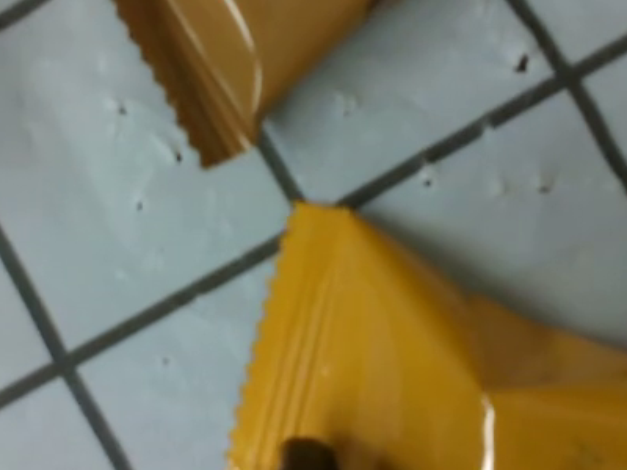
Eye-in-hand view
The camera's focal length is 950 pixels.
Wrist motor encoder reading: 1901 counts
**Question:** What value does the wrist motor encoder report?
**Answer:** The wrist motor encoder reports 1901 counts.

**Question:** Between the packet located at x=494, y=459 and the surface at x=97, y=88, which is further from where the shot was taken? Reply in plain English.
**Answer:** Looks like the surface at x=97, y=88.

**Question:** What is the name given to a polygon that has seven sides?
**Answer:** A heptagon

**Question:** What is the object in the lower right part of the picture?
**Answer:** It is a shiny yellow-orange wrapper with a zigzag edge.

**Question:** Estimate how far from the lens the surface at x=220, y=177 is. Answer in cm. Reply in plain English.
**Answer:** Maybe 13.6cm.

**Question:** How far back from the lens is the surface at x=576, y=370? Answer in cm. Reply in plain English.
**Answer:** Roughly 11.3cm.

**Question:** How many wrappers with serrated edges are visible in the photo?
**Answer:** There are two wrappers with serrated edges visible.

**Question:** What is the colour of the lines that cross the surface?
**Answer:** Dark grey

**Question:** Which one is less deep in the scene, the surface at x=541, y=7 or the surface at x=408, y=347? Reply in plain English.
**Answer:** That's the surface at x=408, y=347.

